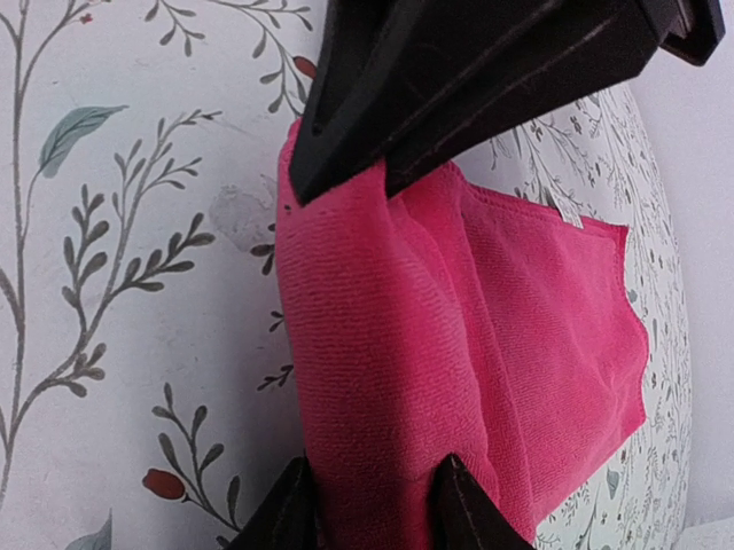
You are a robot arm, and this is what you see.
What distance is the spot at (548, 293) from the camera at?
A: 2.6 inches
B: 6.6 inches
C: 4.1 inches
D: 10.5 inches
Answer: B
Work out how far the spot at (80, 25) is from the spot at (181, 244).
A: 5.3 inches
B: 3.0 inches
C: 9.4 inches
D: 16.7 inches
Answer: B
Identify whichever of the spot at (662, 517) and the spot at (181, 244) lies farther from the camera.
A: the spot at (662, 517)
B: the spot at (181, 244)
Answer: A
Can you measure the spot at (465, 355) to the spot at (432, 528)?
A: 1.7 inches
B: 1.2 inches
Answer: A
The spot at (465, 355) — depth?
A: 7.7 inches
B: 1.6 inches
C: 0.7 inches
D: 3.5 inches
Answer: D
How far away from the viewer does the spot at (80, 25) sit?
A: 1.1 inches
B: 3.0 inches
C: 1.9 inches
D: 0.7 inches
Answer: B
